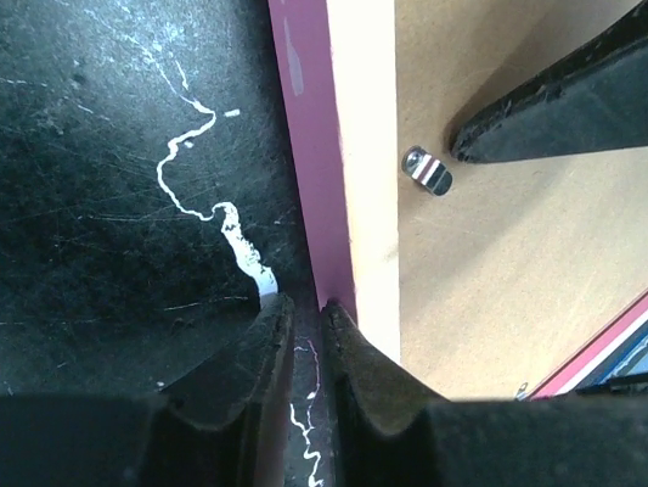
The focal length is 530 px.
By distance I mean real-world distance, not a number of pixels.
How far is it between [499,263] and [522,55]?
0.081 meters

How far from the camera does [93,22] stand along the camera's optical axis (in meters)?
0.084

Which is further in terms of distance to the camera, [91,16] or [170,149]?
[170,149]

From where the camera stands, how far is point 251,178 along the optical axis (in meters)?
0.120

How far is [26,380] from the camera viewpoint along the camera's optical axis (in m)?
0.110

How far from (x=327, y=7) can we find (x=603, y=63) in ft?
0.218

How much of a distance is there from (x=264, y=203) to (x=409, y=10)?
2.11 inches

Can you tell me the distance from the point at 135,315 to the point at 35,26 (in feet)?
0.211

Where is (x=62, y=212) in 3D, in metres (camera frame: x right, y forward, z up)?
(-0.049, 0.097, 0.006)

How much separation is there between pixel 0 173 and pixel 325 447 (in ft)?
0.535

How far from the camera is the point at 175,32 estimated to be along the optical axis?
0.306 ft

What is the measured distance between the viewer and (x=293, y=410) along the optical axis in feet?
0.599

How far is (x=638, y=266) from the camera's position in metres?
0.309

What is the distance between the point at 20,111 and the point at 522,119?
107mm

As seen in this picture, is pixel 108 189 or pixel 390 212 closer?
pixel 108 189

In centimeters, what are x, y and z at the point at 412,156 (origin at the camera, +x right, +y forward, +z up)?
(2.3, 13.5, 2.2)

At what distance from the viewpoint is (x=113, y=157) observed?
0.321 feet

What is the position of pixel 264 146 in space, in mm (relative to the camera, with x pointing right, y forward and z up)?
(-13, 118, 22)

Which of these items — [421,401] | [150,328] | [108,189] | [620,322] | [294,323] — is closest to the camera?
[421,401]

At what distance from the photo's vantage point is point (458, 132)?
5.47 inches

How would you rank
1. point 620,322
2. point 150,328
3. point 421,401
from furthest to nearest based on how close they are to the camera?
point 620,322 → point 150,328 → point 421,401

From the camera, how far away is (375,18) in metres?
0.094

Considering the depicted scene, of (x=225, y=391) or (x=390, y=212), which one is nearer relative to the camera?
(x=225, y=391)
